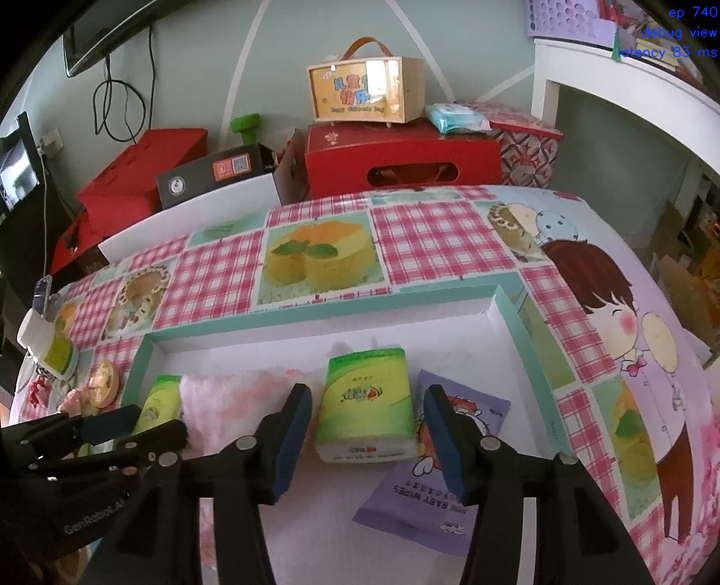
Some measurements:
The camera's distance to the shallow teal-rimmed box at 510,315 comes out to 7 in.
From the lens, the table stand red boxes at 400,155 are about 15 in away.
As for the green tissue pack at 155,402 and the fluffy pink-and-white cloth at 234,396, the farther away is the green tissue pack.
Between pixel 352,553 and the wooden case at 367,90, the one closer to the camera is pixel 352,553.
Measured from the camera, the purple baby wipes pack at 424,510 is 4 in away.
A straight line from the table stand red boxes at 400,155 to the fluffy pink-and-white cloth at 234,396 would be 16 in long.
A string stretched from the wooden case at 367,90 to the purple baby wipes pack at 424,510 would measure 22 in.
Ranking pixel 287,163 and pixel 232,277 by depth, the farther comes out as pixel 287,163.
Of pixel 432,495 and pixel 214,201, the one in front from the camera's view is pixel 432,495.
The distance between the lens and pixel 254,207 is 14 in.
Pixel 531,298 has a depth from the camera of 8 in.
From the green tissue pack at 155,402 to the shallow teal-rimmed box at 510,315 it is 10 in.
